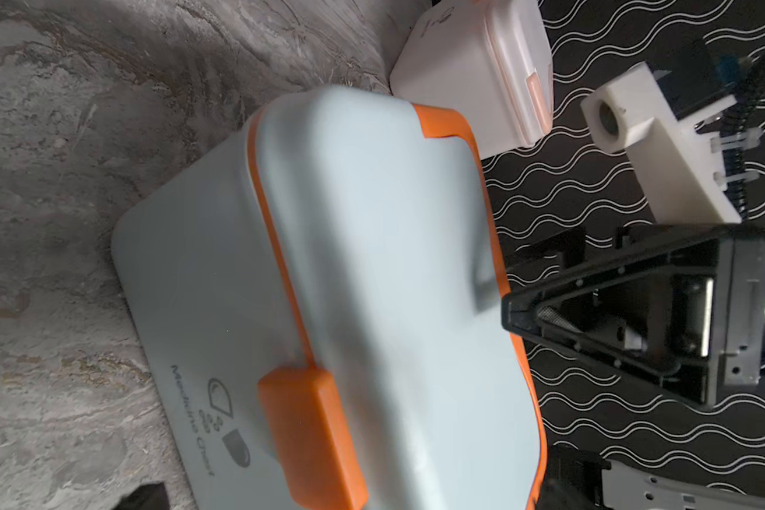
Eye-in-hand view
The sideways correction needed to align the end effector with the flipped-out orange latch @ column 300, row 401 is 1.9 cm left.
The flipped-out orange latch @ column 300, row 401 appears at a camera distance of 13.5 cm.
